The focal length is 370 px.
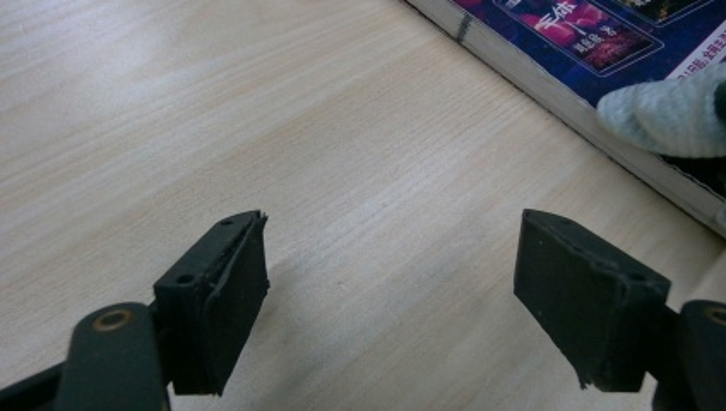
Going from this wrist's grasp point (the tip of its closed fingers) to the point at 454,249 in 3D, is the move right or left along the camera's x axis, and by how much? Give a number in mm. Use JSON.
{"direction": "right", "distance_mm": 20}

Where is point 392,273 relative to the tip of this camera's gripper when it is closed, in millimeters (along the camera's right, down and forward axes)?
(0, 14, 3)

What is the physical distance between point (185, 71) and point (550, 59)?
5.73 inches

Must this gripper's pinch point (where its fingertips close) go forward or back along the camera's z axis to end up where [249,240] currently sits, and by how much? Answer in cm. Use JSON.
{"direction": "back", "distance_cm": 3.2}

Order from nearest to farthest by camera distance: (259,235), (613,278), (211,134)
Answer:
(613,278), (259,235), (211,134)

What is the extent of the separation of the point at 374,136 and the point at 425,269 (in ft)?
0.175

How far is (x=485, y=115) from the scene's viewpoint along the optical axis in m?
0.147

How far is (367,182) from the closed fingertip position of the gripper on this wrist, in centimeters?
2.4

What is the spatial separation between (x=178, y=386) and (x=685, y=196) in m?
0.160

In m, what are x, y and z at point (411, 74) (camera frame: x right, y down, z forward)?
(0.020, -0.054, 0.154)

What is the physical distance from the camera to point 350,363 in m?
0.104

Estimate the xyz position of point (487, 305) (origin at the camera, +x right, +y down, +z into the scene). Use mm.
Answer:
(38, 31, 114)

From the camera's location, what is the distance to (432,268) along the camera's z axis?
0.118 meters

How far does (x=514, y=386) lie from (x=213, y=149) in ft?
0.403

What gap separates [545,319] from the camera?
8.3 centimetres

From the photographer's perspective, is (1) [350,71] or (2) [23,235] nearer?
(2) [23,235]

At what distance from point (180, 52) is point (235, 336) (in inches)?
5.07

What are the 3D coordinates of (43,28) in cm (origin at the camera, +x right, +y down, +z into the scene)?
(-13.3, -7.4, 15.4)

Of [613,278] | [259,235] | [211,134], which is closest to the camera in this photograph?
[613,278]

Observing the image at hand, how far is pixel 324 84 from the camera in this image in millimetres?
149

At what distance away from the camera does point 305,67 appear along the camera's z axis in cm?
15.2

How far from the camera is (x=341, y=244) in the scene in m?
0.120

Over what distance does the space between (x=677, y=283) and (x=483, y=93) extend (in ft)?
0.309

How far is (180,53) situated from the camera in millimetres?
152

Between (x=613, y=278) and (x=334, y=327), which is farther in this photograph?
(x=334, y=327)

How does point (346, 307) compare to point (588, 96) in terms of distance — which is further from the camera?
point (588, 96)

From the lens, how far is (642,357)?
0.065 m
